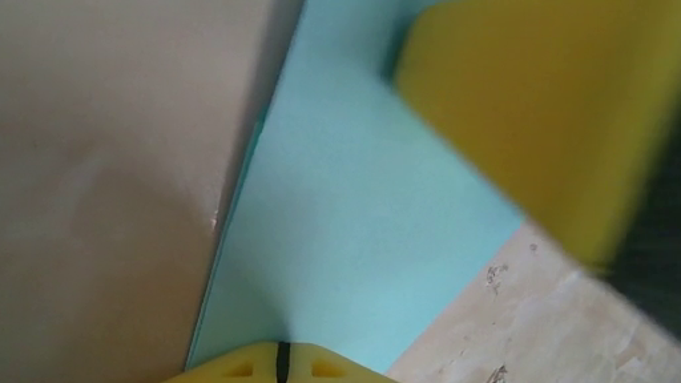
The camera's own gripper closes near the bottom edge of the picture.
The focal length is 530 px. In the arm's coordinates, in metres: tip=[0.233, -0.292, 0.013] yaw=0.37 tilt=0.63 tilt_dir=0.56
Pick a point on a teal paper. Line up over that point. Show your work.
Teal paper: at (363, 225)
Where the gripper would land: (275, 364)
Gap right in the picture ≈ 0.019 m
Gap up in the picture ≈ 0.023 m
Picture right, in the arm's axes = (cos(yaw), sin(yaw)) = (cos(0.37), sin(0.37)) = (0.932, 0.362)
Picture up, in the arm's axes = (-sin(yaw), cos(yaw)) = (-0.362, 0.932)
Move = gap right · picture right + gap up · picture up = 0.019 · (0.932, 0.362) + 0.023 · (-0.362, 0.932) = (0.009, 0.028) m
New position = tip + move = (0.233, -0.292) + (0.009, 0.028) = (0.242, -0.264) m
Distance to move = √(0.009² + 0.028²) = 0.029 m
Lined up to begin with (within 0.02 m)? 0.029 ≥ 0.02, so no
